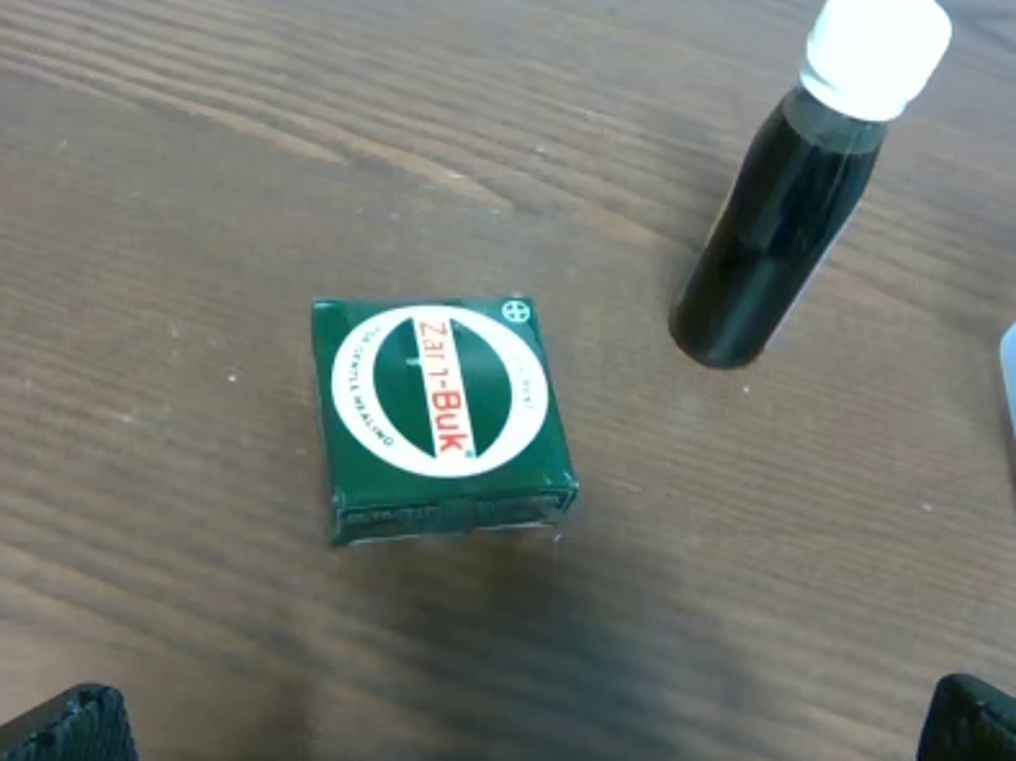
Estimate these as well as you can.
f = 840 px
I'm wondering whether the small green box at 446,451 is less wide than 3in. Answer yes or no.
yes
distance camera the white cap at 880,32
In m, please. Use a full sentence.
The white cap at 880,32 sits 0.194m from the camera.
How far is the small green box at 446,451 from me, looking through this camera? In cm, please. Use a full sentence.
Along the camera's viewing axis, the small green box at 446,451 is 20.6cm out.
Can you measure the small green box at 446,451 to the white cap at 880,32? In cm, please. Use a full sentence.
The small green box at 446,451 and the white cap at 880,32 sit about 14.2cm from each other.
